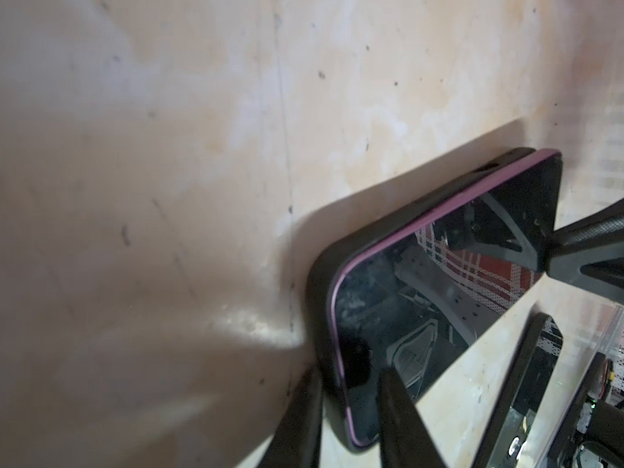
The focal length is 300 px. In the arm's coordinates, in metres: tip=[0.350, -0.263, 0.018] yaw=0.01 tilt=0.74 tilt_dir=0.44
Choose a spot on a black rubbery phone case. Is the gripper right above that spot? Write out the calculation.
Black rubbery phone case: pixel (328, 266)
Going straight down, the gripper lands at: (348, 388)
Offset right in the picture ≈ -0.006 m
Offset up in the picture ≈ 0.038 m
Picture right, in the arm's axes = (cos(yaw), sin(yaw)) = (cos(0.01), sin(0.01)) = (1.000, 0.010)
Picture up, in the arm's axes = (-sin(yaw), cos(yaw)) = (-0.010, 1.000)
Move = offset right * picture right + offset up * picture up = -0.006 * (1.000, 0.010) + 0.038 * (-0.010, 1.000) = (-0.006, 0.038) m
Target = tip + move = (0.350, -0.263) + (-0.006, 0.038) = (0.344, -0.225) m
Distance to move = sqrt((-0.006)^2 + 0.038^2) = 0.038 m
Lined up (within 0.02 m)? 0.038 >= 0.02, so no
